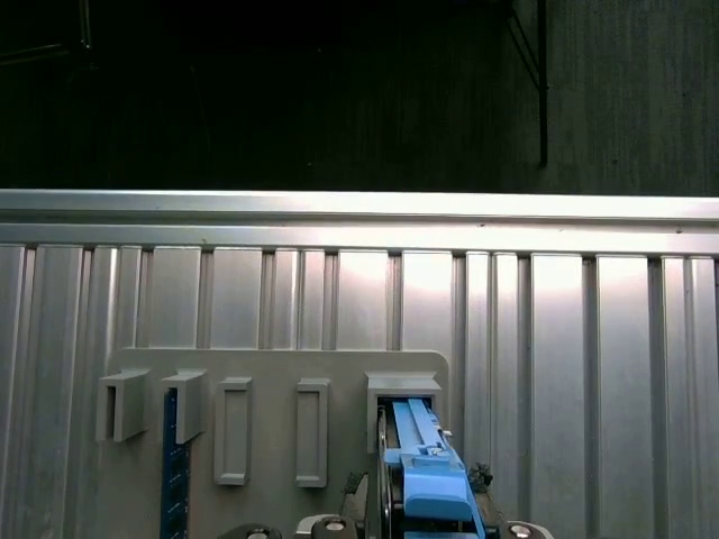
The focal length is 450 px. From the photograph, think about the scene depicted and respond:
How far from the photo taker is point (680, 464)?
0.267m

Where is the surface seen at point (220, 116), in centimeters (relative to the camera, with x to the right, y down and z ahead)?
(-32.8, -37.4, 104.5)

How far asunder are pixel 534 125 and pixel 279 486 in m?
1.001

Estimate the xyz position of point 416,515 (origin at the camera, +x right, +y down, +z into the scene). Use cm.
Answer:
(1.4, 5.8, 10.5)

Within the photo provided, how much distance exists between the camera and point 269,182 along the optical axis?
1.033m

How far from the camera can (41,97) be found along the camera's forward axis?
3.485 feet

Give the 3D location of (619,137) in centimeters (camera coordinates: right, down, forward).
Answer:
(60.0, -31.6, 101.6)

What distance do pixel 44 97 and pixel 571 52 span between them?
125.8 centimetres

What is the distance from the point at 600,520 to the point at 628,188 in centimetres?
94.8

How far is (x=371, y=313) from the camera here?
0.270 meters

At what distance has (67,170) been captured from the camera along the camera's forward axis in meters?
1.051

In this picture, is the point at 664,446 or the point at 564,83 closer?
the point at 664,446

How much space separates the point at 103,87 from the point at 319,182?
0.575 metres

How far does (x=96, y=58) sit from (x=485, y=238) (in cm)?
117.6

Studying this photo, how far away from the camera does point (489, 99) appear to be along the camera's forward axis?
102.5 cm

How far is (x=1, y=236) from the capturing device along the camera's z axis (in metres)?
0.272

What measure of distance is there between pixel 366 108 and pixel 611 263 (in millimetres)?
863

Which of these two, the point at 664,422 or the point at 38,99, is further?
the point at 38,99

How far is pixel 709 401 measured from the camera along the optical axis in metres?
0.268

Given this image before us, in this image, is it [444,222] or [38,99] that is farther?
[38,99]

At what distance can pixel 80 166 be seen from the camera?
1050 millimetres
